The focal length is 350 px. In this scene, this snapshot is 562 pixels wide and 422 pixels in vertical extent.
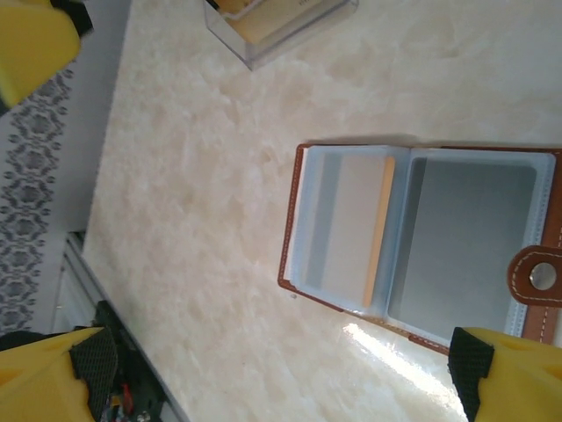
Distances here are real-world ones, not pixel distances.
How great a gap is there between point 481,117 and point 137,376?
414 millimetres

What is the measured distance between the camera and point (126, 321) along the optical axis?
0.439 meters

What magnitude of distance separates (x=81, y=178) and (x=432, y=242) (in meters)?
0.624

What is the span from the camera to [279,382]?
252 mm

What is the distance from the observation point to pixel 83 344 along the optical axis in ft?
0.265

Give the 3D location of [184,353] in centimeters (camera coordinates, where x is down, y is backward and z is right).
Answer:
(13.8, -34.1, -9.6)

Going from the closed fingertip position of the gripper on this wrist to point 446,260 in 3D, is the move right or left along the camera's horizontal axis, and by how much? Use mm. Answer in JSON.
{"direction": "right", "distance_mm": 80}

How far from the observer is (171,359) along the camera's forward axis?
35.7cm

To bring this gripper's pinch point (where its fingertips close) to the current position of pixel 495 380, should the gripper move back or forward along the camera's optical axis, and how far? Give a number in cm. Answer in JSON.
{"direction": "back", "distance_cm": 1.9}

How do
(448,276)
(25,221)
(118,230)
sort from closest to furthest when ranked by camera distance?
(448,276), (118,230), (25,221)

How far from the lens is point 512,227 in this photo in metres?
0.150

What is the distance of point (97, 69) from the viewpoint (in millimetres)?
571

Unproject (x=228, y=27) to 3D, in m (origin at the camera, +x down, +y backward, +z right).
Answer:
(-0.144, -0.265, -0.040)

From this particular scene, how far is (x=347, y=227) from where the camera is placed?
206 millimetres

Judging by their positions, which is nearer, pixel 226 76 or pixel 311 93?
pixel 311 93

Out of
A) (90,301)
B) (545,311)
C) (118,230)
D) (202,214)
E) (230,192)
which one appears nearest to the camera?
(545,311)

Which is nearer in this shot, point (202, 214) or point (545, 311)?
point (545, 311)

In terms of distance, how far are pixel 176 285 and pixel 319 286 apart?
197mm

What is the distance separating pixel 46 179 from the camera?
22.80 inches

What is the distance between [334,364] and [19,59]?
0.725 ft

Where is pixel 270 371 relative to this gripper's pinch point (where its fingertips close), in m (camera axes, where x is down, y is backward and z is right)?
(0.083, -0.167, -0.009)

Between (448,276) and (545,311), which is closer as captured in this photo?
(545,311)

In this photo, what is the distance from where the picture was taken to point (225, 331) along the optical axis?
300 millimetres

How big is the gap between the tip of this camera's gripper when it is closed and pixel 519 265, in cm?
8.7

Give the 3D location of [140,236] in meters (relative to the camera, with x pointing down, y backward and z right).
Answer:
(0.026, -0.425, -0.174)

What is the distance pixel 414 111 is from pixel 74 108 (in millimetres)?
575

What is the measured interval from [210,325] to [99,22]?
0.525m
